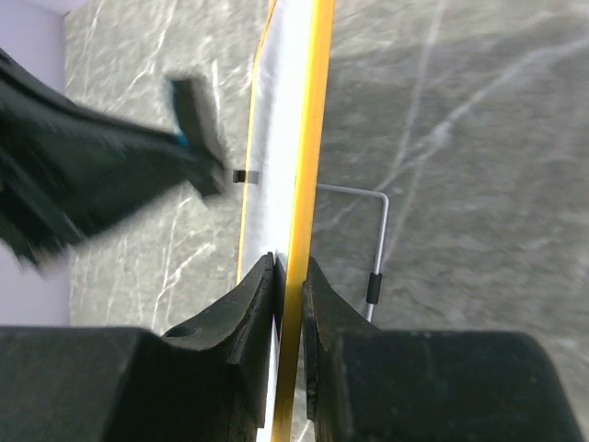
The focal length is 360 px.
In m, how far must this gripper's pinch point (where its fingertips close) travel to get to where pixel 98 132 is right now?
0.12

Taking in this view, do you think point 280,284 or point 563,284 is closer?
point 280,284

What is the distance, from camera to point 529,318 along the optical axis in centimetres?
24.6

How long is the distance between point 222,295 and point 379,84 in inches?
11.77

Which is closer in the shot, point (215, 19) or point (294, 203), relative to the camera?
point (294, 203)

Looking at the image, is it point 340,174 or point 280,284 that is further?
point 340,174

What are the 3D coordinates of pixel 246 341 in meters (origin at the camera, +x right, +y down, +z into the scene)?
(-0.012, 0.026, 0.077)

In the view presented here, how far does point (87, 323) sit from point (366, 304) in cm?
61.7

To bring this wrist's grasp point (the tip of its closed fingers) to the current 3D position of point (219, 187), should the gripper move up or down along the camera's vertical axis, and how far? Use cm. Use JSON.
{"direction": "up", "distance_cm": 3.7}

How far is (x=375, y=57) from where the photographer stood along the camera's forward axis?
0.31m

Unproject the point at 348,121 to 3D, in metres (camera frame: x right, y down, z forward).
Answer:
(0.042, -0.089, 0.326)

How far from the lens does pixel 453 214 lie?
0.27 meters

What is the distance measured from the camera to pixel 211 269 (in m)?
0.46

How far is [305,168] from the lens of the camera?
4.18 inches

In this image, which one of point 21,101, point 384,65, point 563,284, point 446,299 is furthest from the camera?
point 384,65

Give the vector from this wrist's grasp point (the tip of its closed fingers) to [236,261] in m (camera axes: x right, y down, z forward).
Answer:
(-0.072, 0.031, 0.277)

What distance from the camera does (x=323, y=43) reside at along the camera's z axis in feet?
0.34

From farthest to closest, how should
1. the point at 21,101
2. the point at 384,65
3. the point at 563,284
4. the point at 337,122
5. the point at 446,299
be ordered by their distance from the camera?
the point at 337,122 > the point at 384,65 > the point at 446,299 > the point at 563,284 > the point at 21,101

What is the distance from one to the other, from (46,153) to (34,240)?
43 millimetres

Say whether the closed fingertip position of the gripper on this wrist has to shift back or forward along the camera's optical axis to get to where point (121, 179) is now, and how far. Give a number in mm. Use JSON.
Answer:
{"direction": "forward", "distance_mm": 37}

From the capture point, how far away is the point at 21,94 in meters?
0.16

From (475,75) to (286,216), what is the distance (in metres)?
0.22

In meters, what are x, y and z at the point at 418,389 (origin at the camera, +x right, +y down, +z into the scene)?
(0.010, 0.015, 0.031)

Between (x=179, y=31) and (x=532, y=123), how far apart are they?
437mm

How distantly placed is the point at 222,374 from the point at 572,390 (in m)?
0.27

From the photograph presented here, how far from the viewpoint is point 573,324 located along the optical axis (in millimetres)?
232

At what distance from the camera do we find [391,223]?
1.000ft
